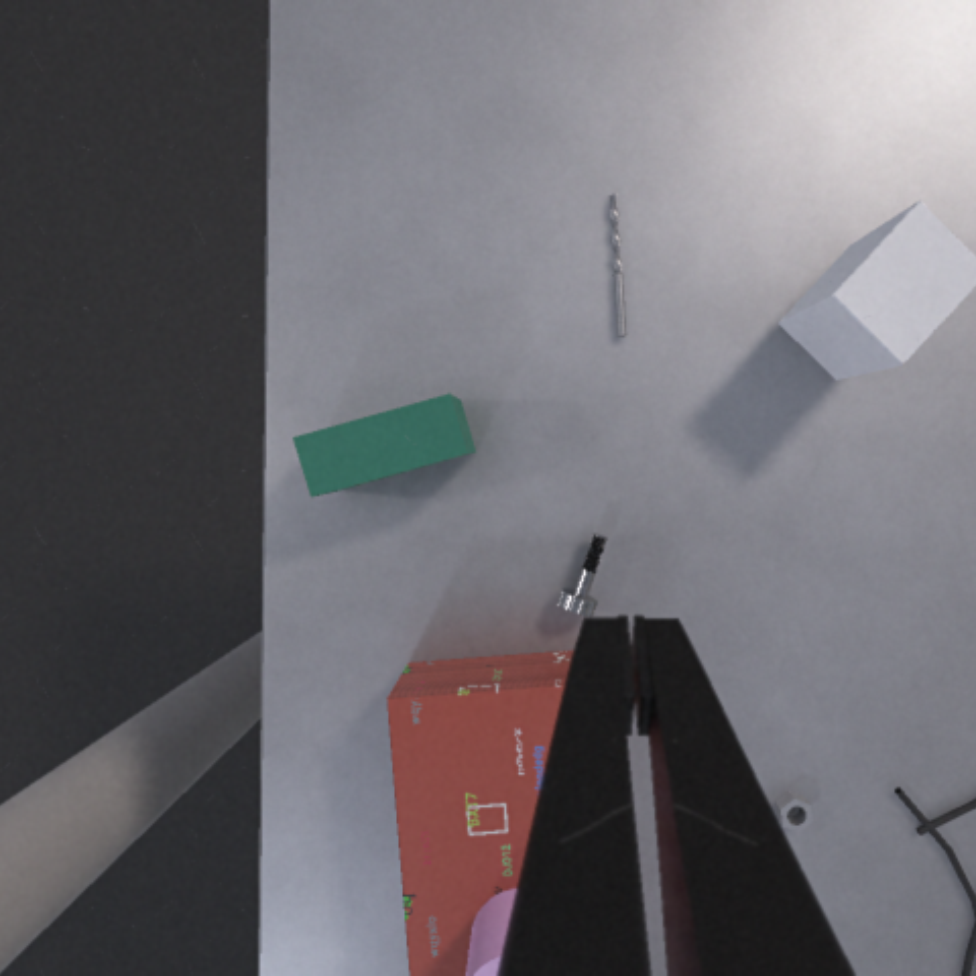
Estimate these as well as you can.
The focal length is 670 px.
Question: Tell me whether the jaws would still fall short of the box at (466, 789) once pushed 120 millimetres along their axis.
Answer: No

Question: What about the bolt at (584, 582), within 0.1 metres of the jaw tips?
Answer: No

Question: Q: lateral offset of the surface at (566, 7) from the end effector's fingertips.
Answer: 1.6 centimetres left

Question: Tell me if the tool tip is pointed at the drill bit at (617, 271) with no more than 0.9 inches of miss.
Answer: Yes

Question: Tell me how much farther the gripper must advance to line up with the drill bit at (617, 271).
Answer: Approx. 24.8 centimetres

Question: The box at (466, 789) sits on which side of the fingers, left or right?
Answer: Left

